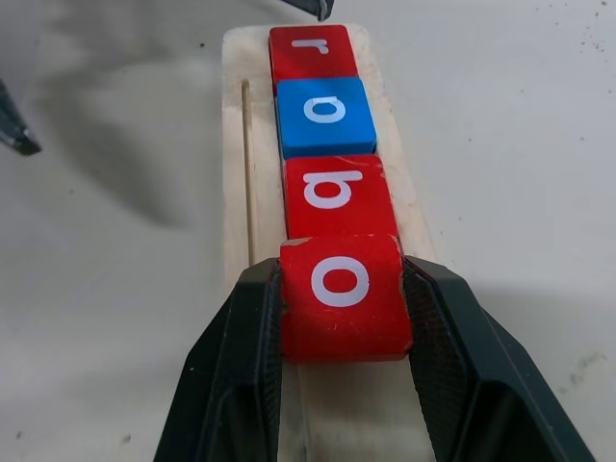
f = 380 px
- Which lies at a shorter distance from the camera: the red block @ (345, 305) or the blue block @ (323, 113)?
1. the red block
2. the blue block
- 1.
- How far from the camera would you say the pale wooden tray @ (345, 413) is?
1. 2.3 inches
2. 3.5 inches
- 2.
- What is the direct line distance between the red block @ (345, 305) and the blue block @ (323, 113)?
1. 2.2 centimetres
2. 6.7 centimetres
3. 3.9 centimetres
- 2.
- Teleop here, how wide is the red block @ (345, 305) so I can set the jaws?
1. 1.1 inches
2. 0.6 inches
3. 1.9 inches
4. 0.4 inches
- 1.
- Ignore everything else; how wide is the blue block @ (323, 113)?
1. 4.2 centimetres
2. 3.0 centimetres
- 2.
